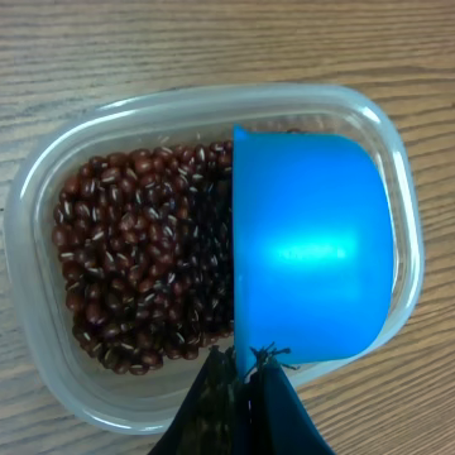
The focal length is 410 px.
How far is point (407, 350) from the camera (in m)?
0.271
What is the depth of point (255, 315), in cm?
10.0
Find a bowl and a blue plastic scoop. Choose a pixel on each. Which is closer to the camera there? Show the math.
Bowl: pixel (128, 403), depth ~ 14.1 cm
Blue plastic scoop: pixel (314, 252), depth ~ 10.1 cm
Compare the depths: 10.1 < 14.1
Closer: blue plastic scoop
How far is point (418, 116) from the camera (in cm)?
27.5
